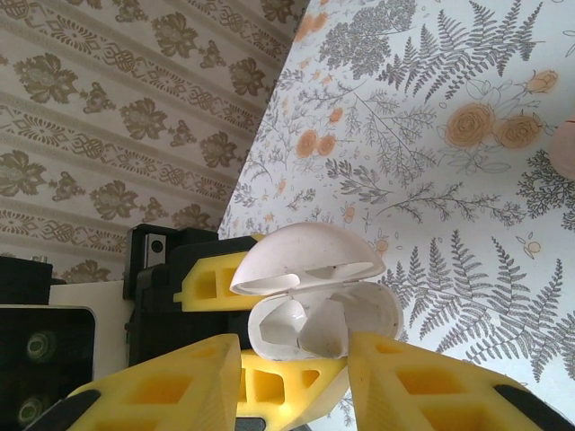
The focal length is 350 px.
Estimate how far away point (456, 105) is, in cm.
31.2
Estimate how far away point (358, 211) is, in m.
0.37
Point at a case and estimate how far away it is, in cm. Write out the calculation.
Pixel: (312, 267)
Opposite edges: (288, 227), (337, 358)
Size in the image = sqrt((337 - 288)^2 + (358 - 227)^2) = 140 px
True size: about 3.9 cm
Distance from the camera = focal length * true size / size in the image = 350 * 3.9 / 140 = 9.8 cm
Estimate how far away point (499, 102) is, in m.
0.28
